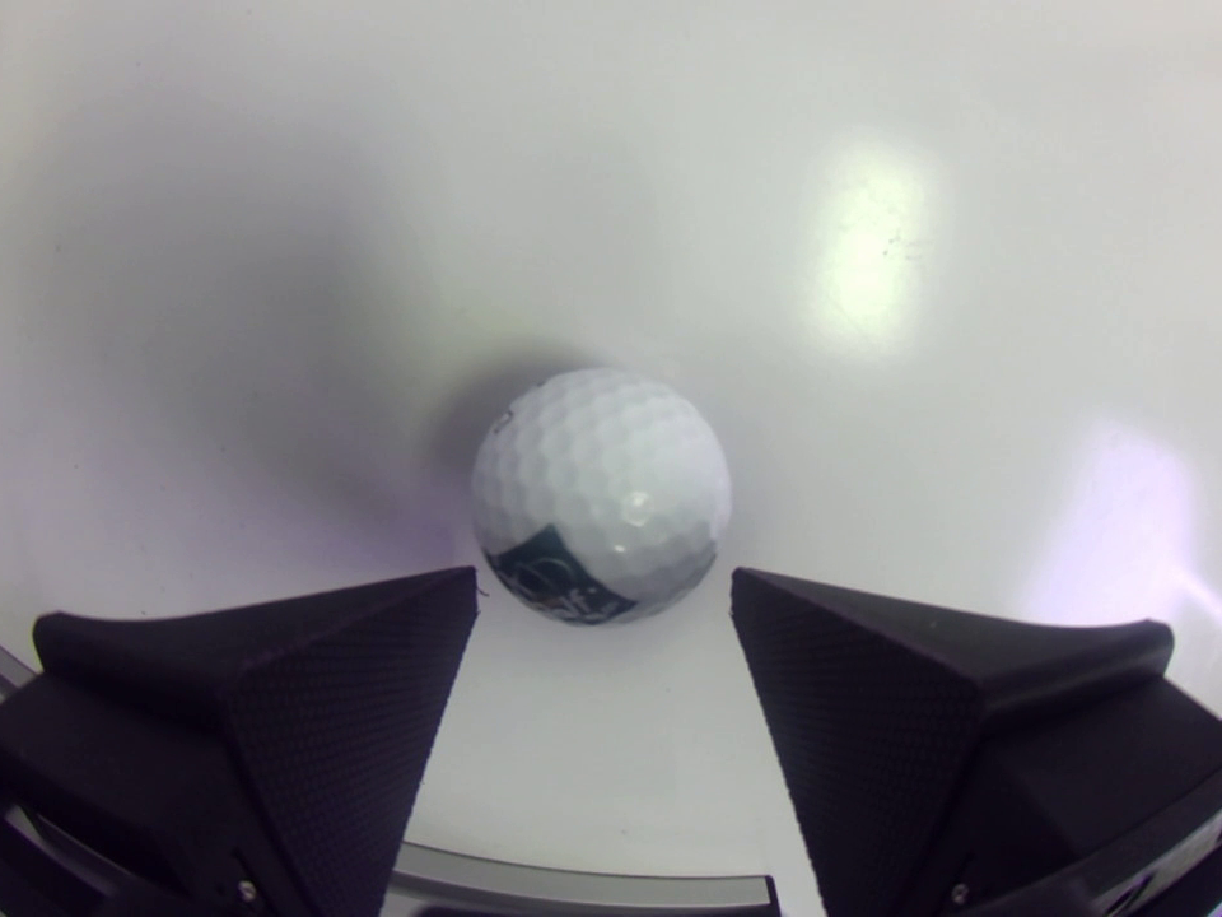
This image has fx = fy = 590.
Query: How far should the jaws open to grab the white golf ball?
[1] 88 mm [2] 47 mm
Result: 2
